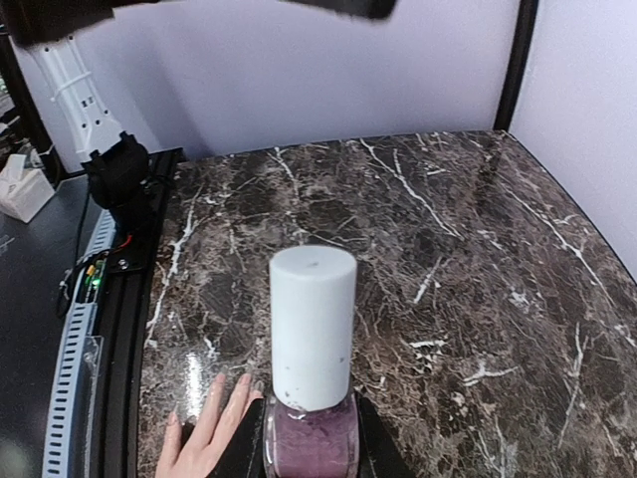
Of the two, the surface at (551, 405) and the surface at (386, 439), the one nearest the camera is the surface at (386, 439).
The camera sees the surface at (37, 357) at a depth of 331 mm.
A string stretched from the surface at (392, 367) to the surface at (120, 158) would measure 403 mm.
